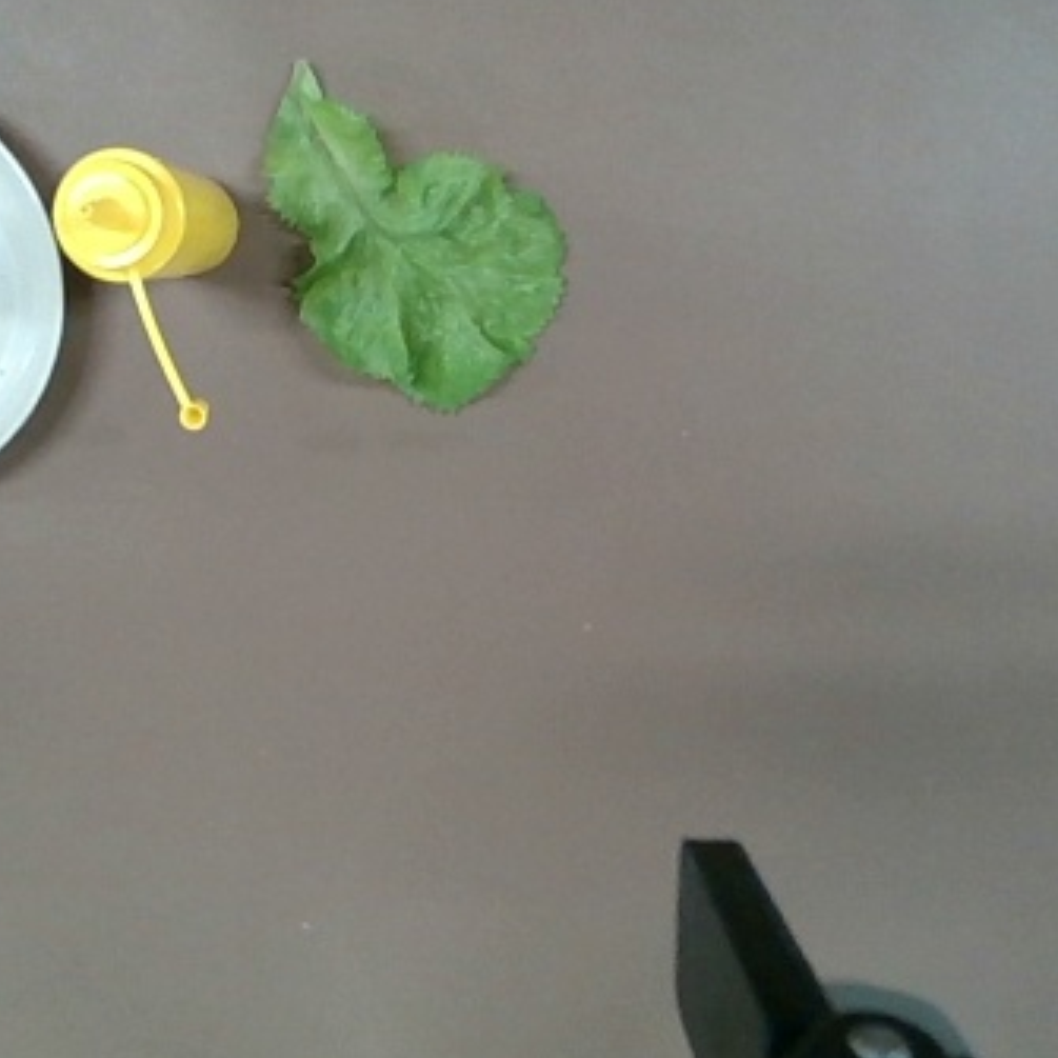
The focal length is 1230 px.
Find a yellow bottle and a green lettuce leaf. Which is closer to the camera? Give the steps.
Yellow bottle: pixel (140, 219), depth ~ 43.0 cm
Green lettuce leaf: pixel (437, 282), depth ~ 56.8 cm
Depths: 43.0 < 56.8
Closer: yellow bottle
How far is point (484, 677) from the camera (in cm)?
60.6
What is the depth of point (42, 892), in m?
0.630
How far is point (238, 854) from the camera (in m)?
0.624
